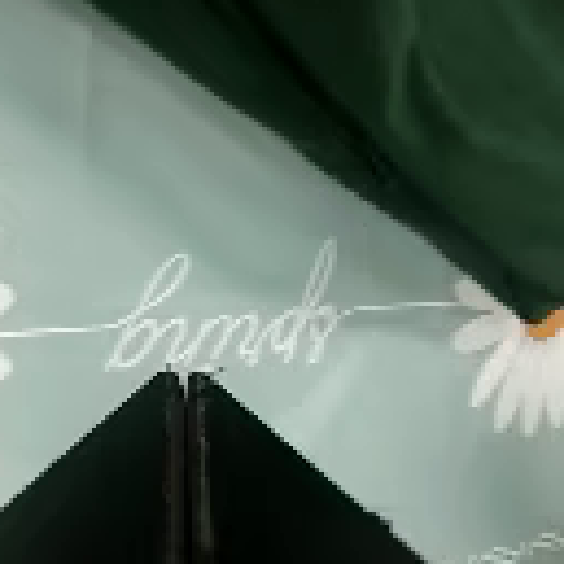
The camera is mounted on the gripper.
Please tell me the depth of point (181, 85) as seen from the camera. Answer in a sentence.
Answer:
The photo places point (181, 85) at a depth of 327 mm.
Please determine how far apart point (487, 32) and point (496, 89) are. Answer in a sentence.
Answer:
The estimated distance from point (496, 89) to point (487, 32) is 21 mm.
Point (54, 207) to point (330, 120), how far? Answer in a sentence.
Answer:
Point (330, 120) lies at a distance from point (54, 207) of about 107 mm.
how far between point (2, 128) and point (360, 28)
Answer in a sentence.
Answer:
Measured in 3D, the distance from point (2, 128) to point (360, 28) is 117 mm.
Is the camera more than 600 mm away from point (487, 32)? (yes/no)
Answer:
no
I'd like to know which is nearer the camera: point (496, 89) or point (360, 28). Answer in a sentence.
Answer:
In the comparison between point (496, 89) and point (360, 28), the closer to the camera is point (360, 28).
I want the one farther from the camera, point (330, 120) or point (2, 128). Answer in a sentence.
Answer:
When point (330, 120) and point (2, 128) are compared by camera distance, the farther is point (330, 120).
